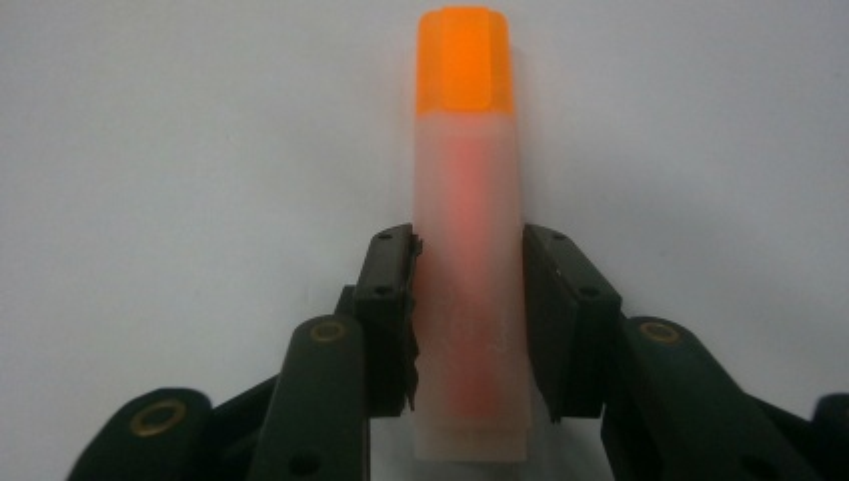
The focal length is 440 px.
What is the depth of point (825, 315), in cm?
10.5
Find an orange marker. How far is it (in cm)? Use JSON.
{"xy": [473, 405], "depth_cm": 8.4}
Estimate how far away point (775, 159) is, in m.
0.119
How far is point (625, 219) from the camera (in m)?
0.114
